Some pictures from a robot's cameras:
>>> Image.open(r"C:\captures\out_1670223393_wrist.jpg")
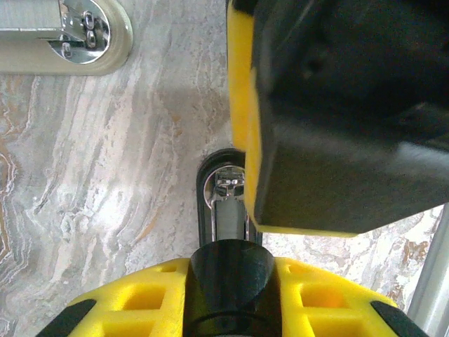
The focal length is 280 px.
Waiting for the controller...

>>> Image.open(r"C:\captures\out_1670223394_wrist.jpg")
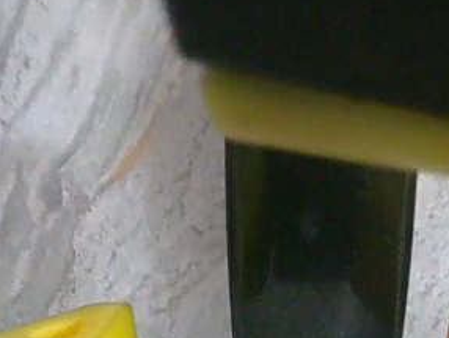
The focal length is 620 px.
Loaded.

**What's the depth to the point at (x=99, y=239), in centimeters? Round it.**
16

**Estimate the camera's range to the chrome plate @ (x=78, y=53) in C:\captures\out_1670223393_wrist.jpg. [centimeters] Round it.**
12

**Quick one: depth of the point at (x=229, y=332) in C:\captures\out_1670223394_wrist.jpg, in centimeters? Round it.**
16

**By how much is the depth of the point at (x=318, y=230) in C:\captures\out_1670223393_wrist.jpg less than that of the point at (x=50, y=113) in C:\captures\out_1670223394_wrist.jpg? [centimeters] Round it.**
8

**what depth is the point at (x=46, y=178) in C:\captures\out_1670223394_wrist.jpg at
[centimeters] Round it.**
16

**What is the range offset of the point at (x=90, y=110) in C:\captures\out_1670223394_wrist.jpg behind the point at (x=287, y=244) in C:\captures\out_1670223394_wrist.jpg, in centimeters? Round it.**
7

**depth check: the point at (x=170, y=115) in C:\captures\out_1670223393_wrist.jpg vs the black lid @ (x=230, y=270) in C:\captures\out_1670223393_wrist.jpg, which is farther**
point at (x=170, y=115) in C:\captures\out_1670223393_wrist.jpg

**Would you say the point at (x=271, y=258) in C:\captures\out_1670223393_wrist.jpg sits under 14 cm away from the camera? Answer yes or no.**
Yes

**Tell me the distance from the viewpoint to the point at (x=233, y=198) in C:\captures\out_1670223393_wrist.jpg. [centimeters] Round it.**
14

